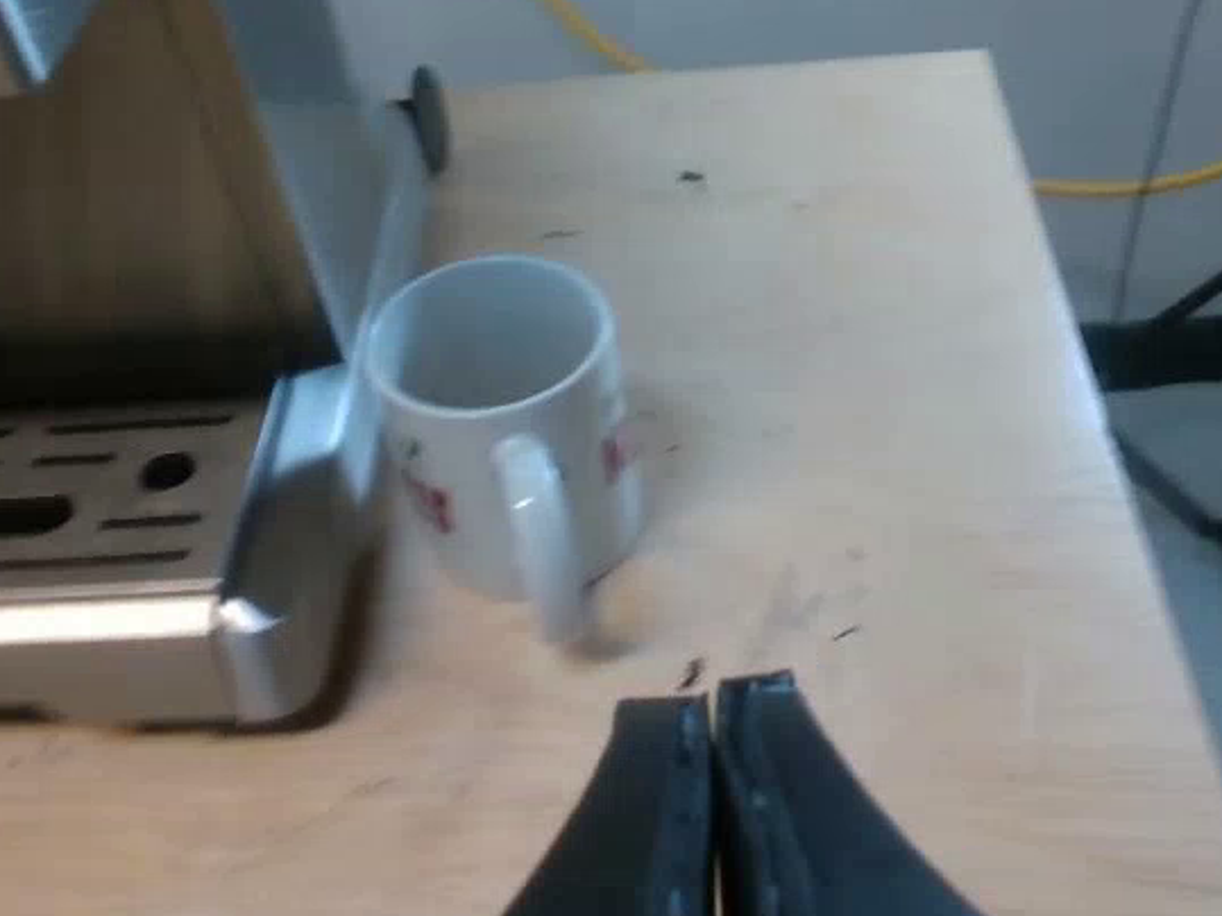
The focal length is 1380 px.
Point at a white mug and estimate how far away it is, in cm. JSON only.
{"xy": [493, 361], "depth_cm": 50.4}
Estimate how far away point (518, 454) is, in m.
0.43
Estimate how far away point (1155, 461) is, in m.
1.57
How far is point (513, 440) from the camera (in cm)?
43.7
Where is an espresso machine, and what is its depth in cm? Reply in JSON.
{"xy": [184, 214], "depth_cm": 47.1}
